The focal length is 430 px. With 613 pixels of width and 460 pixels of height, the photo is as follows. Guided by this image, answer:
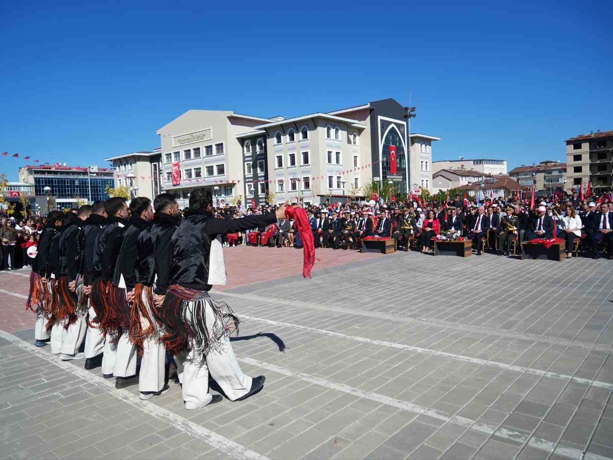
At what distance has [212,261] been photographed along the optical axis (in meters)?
4.15

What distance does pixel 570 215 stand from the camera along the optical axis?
13810 mm

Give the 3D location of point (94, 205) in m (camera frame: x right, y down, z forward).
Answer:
(-2.78, -0.32, 5.55)

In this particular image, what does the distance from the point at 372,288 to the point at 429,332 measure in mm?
3565

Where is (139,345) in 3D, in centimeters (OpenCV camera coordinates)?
(-176, 121, 445)

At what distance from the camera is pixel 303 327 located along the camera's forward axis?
684cm

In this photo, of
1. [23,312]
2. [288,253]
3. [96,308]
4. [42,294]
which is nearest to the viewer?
[96,308]

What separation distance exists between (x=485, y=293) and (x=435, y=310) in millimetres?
1935

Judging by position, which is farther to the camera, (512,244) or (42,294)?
(512,244)

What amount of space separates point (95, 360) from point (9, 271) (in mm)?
14285

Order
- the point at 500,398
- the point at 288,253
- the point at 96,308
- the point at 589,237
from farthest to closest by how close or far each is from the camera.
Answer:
the point at 288,253 > the point at 589,237 > the point at 96,308 > the point at 500,398

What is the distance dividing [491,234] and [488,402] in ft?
41.4

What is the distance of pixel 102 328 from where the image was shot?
15.9 ft

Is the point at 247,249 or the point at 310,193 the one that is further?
the point at 310,193

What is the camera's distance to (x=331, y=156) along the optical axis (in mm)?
53375

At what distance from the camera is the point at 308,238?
4775 mm

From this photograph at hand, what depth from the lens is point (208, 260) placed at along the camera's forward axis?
13.6 ft

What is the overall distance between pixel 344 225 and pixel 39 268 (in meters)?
14.3

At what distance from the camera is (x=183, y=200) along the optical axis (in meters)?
64.4

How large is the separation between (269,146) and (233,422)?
54.5 metres

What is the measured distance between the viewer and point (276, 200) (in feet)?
191

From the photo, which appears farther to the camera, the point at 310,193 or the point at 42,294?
the point at 310,193

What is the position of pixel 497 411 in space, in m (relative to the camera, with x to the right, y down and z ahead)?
(1.72, 1.63, 3.87)
